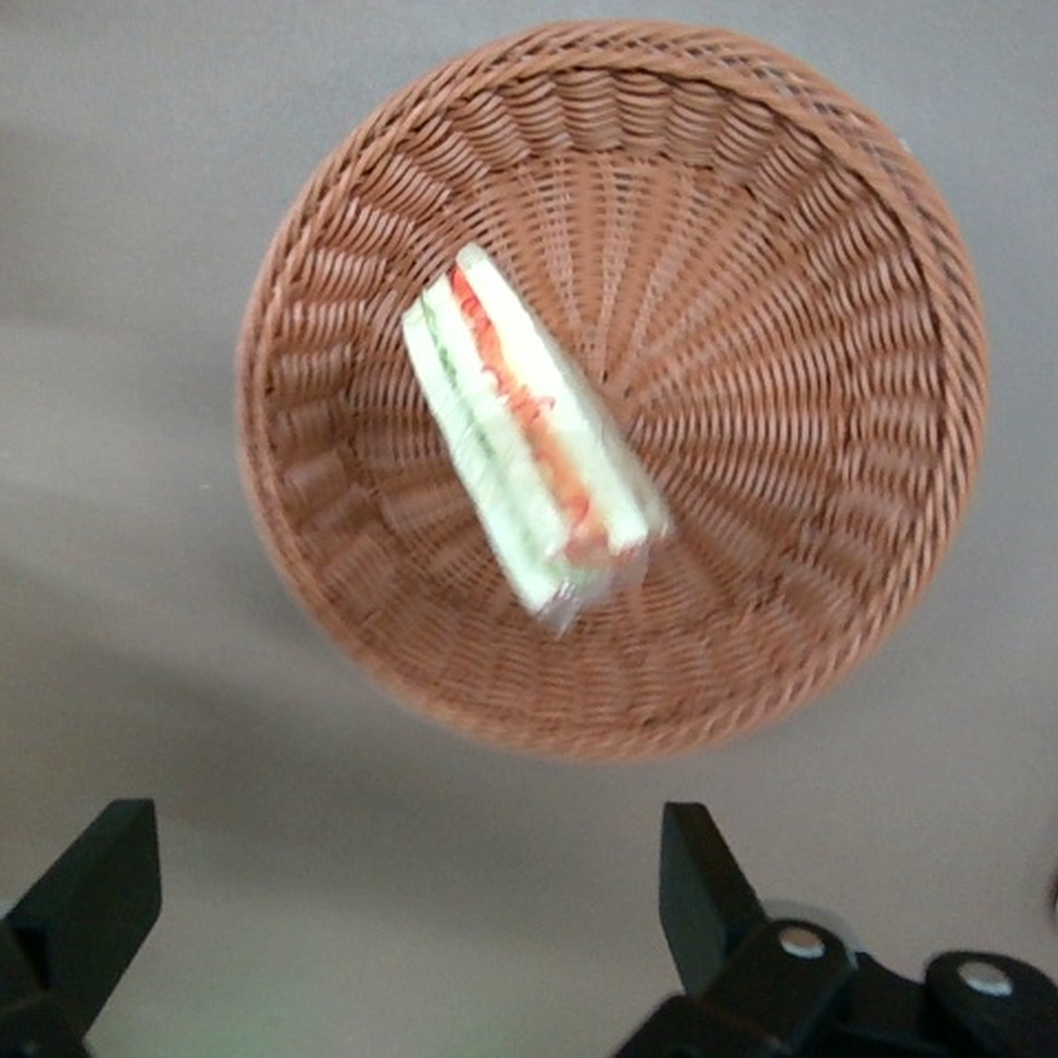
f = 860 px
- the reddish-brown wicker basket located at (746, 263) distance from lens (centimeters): 34.8
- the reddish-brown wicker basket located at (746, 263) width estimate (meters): 0.287
